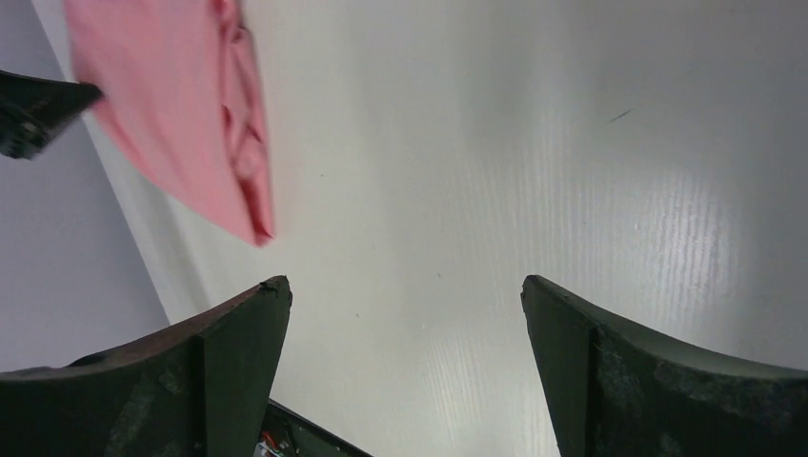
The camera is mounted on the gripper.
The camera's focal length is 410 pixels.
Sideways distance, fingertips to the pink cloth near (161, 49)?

Left 236 mm

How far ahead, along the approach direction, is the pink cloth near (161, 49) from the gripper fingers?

Roughly 304 mm

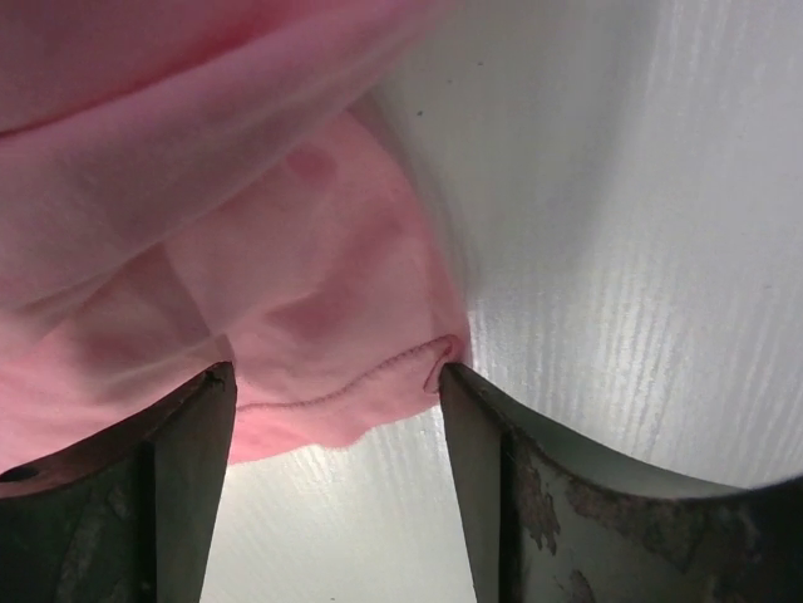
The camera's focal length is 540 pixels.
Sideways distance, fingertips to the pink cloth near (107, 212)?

Left 41 mm

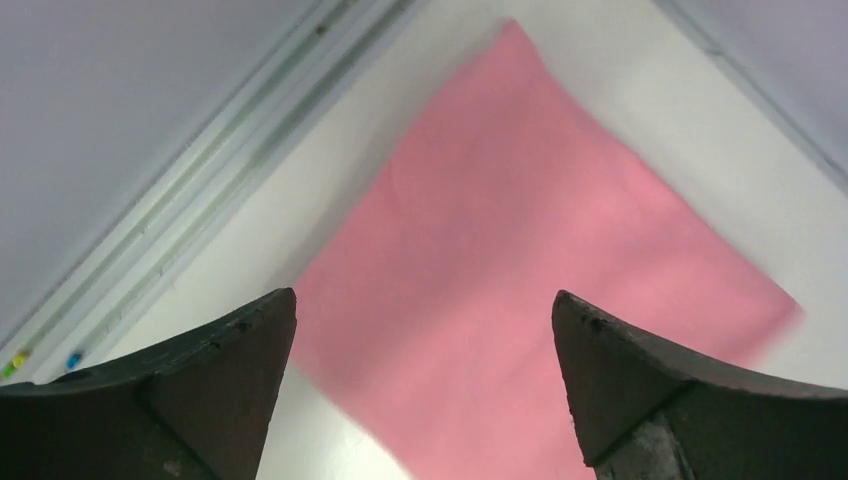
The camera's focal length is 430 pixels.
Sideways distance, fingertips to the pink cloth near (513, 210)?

Right 56 mm

